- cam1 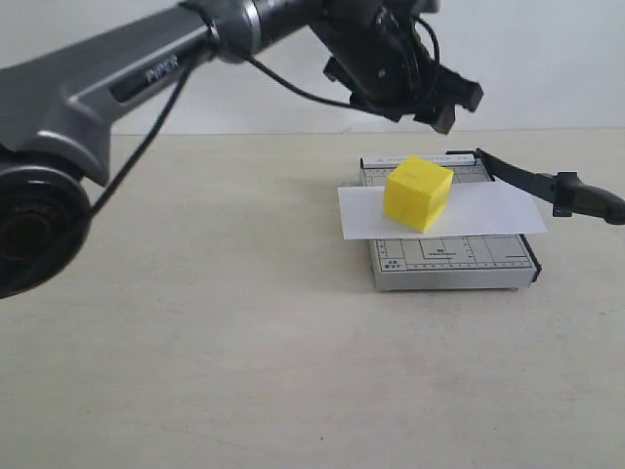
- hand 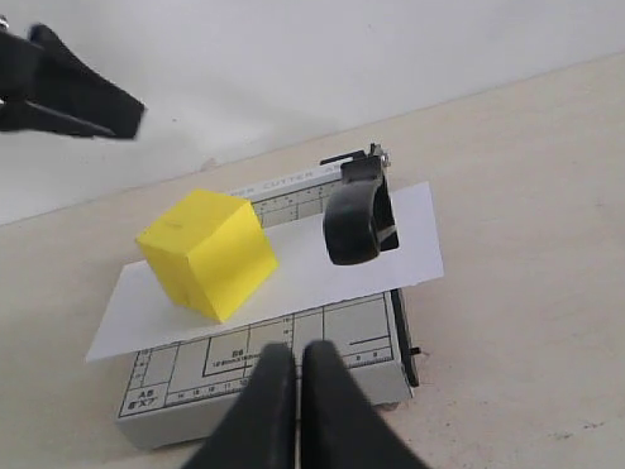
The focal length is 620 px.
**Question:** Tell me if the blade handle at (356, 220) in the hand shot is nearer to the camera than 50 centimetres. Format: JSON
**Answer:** {"answer": true}

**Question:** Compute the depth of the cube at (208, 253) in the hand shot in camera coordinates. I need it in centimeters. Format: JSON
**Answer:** {"answer_cm": 39.3}

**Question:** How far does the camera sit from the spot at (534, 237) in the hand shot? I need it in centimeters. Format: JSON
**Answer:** {"answer_cm": 44.2}

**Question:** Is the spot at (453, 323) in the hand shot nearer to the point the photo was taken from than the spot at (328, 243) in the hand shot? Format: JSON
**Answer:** {"answer": false}

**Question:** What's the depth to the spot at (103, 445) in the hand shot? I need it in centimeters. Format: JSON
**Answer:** {"answer_cm": 41.8}

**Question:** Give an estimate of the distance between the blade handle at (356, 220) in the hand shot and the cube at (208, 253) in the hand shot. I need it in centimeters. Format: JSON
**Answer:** {"answer_cm": 19.3}

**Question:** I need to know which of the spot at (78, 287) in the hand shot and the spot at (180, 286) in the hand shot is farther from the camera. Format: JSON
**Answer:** {"answer": "spot at (78, 287) in the hand shot"}

